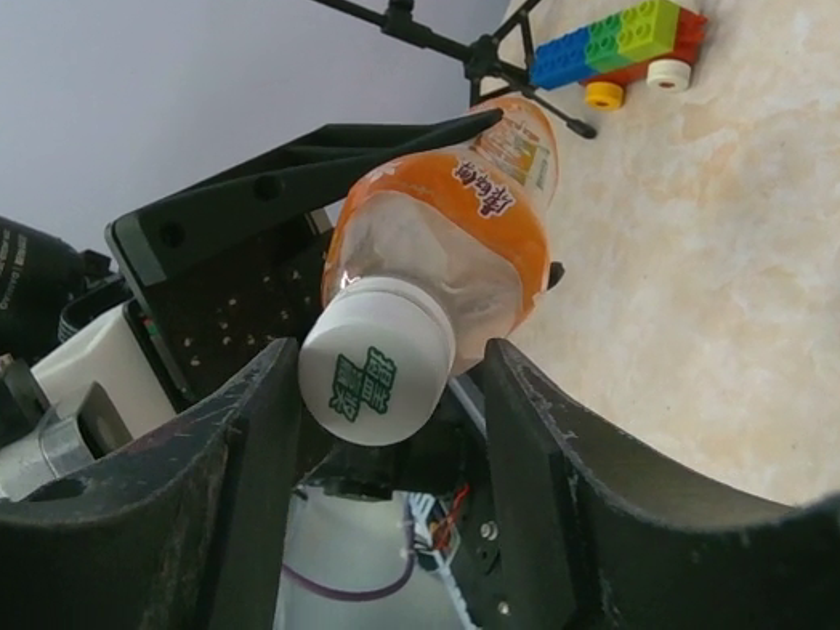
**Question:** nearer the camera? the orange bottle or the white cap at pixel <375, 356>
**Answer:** The white cap

